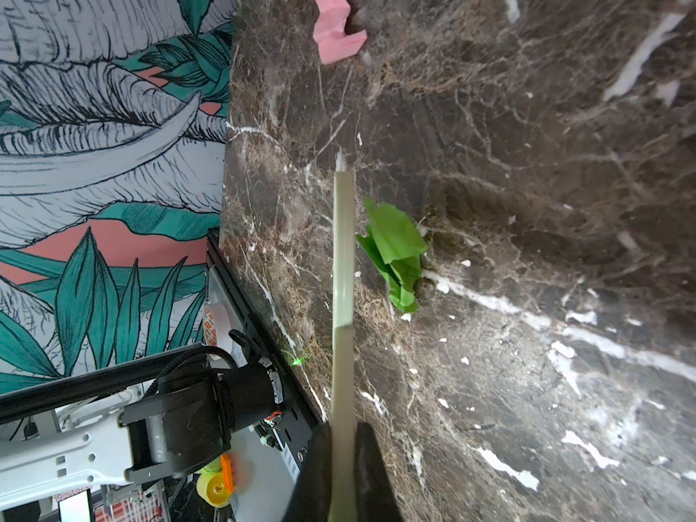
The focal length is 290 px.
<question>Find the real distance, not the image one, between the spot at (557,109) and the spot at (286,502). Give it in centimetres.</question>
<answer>48.1cm</answer>
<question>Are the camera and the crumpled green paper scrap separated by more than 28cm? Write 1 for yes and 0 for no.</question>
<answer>0</answer>
